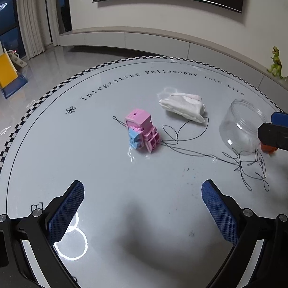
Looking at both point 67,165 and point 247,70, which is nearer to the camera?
point 67,165

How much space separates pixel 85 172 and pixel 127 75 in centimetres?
27.2

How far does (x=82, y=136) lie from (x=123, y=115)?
80 millimetres

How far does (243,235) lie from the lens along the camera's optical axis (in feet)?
0.15

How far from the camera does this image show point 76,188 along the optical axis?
0.312 ft

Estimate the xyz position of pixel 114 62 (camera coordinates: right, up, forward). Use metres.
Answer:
(-0.091, 0.254, 0.399)

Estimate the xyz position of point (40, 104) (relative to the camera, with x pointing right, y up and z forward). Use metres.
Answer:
(-0.245, 0.093, 0.274)

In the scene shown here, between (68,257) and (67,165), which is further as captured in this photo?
(67,165)

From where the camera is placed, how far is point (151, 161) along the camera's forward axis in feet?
0.65

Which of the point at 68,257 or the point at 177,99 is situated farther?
the point at 177,99

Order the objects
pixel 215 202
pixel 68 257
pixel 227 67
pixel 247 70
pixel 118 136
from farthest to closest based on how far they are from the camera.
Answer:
pixel 227 67 → pixel 247 70 → pixel 118 136 → pixel 68 257 → pixel 215 202

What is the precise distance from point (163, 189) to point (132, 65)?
0.36 metres

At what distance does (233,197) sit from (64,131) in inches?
11.35

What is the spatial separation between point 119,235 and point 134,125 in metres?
0.13

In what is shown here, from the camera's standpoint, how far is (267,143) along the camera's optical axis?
0.09 metres

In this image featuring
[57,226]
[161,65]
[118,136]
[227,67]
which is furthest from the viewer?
[227,67]

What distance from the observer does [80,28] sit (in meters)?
1.53

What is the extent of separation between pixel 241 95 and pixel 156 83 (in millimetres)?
247

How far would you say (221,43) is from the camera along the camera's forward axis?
3.202ft

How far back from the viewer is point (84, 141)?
0.21m

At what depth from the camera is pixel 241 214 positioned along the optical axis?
62mm

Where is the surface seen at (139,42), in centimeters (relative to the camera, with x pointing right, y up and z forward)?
(-3.9, 95.6, 112.2)

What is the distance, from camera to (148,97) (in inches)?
11.25
